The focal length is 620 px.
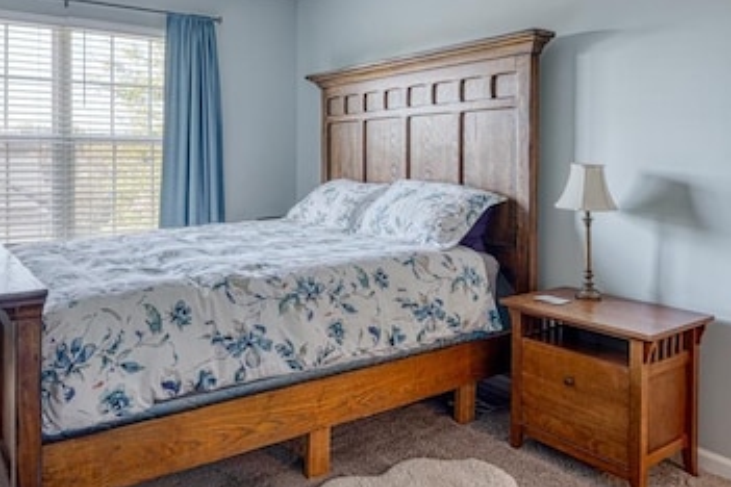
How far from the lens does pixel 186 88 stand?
13.8 feet

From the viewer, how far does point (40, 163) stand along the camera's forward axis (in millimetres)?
3805

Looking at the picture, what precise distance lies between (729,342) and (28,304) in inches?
99.4

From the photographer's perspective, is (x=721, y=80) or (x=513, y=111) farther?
(x=513, y=111)

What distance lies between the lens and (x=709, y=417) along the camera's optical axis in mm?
2695

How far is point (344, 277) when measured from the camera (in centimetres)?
253

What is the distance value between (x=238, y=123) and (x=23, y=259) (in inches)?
91.8

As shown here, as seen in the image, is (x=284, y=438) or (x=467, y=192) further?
(x=467, y=192)

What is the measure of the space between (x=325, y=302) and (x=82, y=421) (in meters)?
0.96

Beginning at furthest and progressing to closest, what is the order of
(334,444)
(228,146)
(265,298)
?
(228,146), (334,444), (265,298)

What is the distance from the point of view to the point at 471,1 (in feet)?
11.2

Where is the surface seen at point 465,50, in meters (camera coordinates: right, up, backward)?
(0.53, 1.04, -3.28)

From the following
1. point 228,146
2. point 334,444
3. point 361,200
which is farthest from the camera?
point 228,146

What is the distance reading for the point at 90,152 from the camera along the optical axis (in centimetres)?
401

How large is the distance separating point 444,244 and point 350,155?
57.4 inches

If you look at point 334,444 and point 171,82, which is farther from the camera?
point 171,82

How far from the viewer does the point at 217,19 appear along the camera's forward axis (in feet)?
14.2

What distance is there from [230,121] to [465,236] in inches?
90.5

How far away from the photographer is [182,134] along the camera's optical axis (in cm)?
423

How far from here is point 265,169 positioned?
15.7ft

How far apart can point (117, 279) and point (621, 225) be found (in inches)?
84.8

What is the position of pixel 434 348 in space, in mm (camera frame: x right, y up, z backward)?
(289, -445, -2821)

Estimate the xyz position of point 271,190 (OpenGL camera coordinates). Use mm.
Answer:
(-756, 435, -4856)
